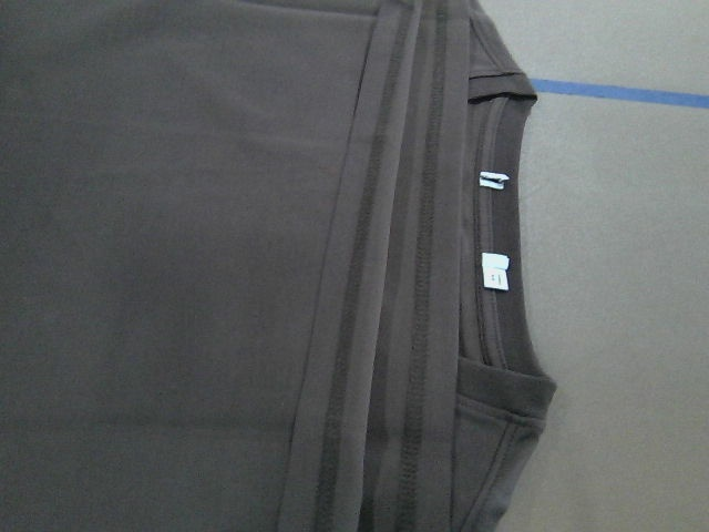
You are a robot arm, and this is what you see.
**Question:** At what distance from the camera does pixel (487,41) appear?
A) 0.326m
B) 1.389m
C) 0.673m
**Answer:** A

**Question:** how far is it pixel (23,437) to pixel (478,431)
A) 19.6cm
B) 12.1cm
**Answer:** A

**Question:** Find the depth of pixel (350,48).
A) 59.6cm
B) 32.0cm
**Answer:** B

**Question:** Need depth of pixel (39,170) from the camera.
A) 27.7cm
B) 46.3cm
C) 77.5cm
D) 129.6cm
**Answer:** A

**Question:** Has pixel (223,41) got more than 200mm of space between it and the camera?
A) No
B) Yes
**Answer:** B

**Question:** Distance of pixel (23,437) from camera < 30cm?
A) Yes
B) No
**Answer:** A

